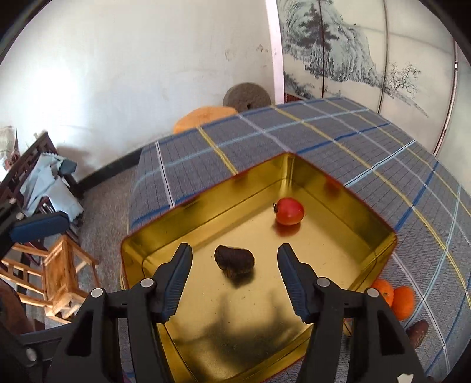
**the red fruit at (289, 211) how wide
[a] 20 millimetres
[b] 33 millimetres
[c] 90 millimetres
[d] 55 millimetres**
b

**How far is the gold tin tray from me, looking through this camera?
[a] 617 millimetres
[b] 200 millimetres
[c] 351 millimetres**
b

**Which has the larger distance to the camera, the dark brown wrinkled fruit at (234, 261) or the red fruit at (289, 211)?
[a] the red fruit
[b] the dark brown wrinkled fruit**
a

